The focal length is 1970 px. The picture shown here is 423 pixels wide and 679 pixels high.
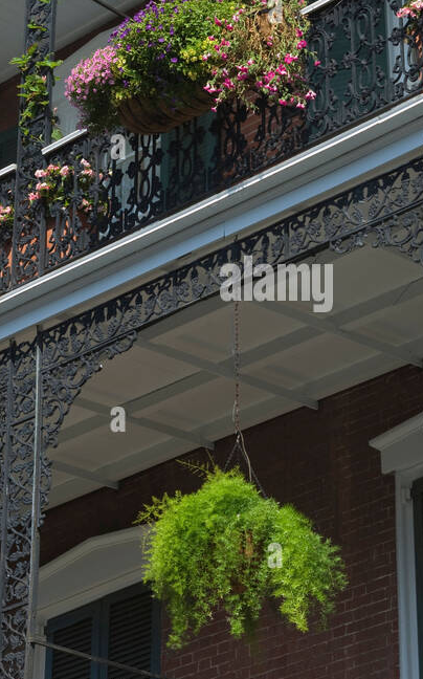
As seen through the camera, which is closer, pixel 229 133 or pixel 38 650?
pixel 229 133

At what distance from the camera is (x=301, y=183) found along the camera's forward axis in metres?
9.83

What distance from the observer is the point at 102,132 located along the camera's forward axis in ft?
35.5

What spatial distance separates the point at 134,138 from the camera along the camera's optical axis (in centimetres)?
1085

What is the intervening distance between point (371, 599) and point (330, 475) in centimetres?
87

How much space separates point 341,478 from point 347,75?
2.40 metres

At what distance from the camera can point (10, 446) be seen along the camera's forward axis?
10605 millimetres

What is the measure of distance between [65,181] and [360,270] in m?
1.83

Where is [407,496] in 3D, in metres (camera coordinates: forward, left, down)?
(11.04, -1.10, 0.88)

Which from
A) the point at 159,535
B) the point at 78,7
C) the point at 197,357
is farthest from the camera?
the point at 78,7

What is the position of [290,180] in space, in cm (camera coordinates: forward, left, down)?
(986, -40, -79)

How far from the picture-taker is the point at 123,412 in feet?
38.5

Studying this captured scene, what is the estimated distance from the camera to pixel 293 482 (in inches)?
458

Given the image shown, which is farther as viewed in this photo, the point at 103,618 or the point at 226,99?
the point at 103,618

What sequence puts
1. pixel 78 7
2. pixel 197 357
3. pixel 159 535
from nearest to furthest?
pixel 159 535
pixel 197 357
pixel 78 7

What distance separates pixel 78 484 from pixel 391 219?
4046 millimetres

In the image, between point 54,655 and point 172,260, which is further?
point 54,655

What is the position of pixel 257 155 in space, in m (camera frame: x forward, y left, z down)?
(10.12, -0.23, -0.94)

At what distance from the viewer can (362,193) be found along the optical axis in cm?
958

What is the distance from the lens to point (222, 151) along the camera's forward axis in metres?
10.3

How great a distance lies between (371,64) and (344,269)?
44.8 inches

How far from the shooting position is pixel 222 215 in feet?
33.2

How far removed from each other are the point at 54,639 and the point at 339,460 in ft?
8.21
